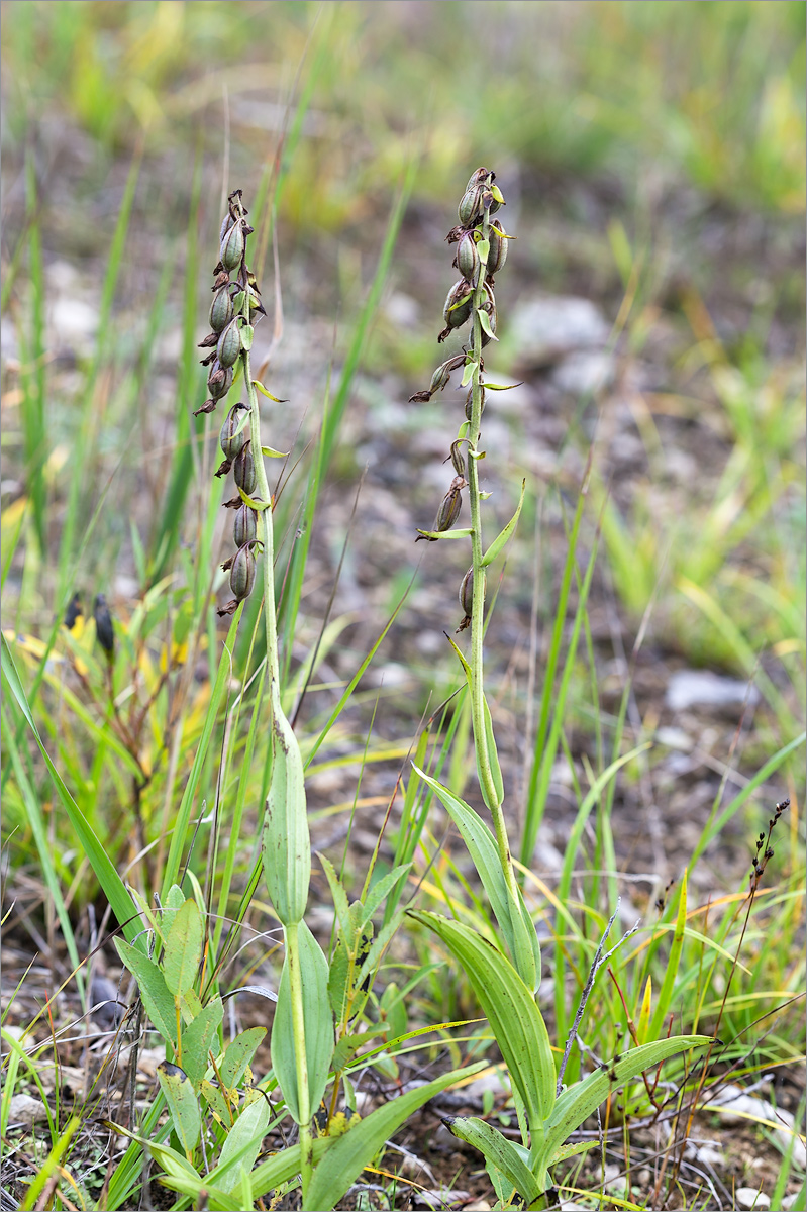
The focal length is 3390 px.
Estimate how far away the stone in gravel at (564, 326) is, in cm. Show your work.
Opposite edges: (509, 340), (601, 314)
True size ~ 8.1 cm
Apparent size = sqrt((601 - 509)**2 + (340 - 314)**2) = 96 px
Distance = focal length * true size / apparent size = 3390 * 8.1 / 96 = 286.0 cm
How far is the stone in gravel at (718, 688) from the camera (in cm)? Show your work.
Opposite edges: (665, 695), (756, 687)
True size ~ 5.2 cm
Apparent size = sqrt((756 - 665)**2 + (695 - 687)**2) = 91 px
Distance = focal length * true size / apparent size = 3390 * 5.2 / 91 = 193.7 cm
